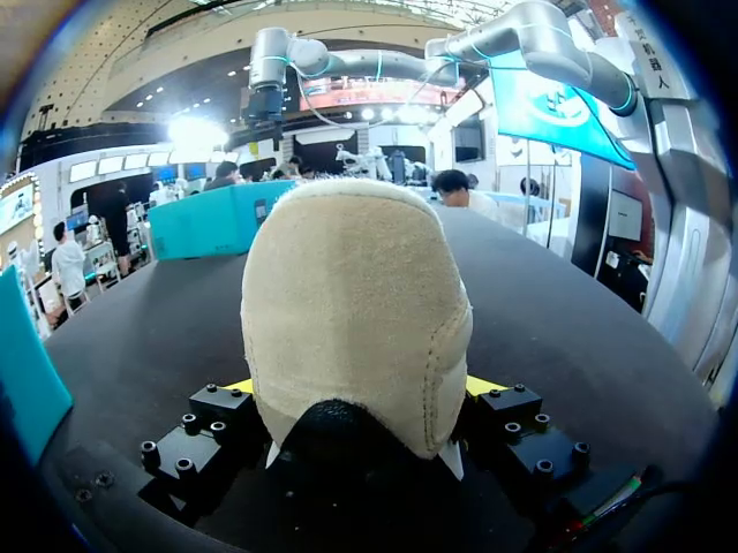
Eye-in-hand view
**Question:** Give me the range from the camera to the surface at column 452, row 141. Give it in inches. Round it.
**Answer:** 187 inches

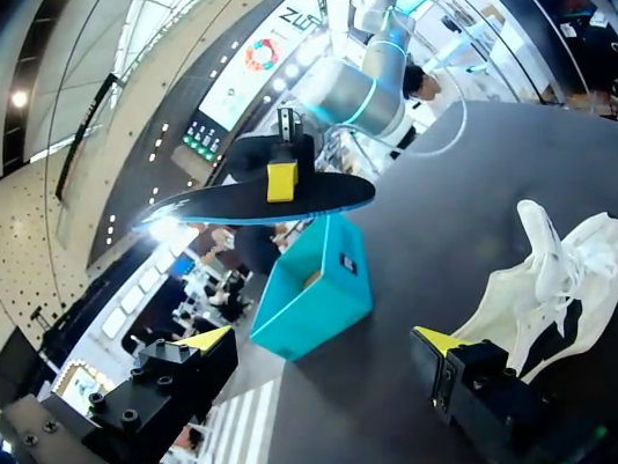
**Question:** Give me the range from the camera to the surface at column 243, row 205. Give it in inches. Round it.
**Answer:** 8 inches

